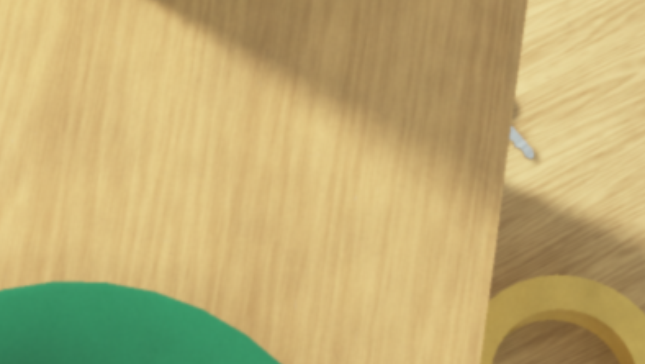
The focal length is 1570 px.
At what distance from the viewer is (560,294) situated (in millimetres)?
815

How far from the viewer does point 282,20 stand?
47.8 centimetres

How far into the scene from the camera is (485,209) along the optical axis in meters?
0.463

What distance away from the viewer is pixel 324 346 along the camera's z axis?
44.7 cm

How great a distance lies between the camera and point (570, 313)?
0.820 meters

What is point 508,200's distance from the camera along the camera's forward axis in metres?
0.855

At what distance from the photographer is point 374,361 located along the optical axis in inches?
17.59

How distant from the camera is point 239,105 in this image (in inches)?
18.46
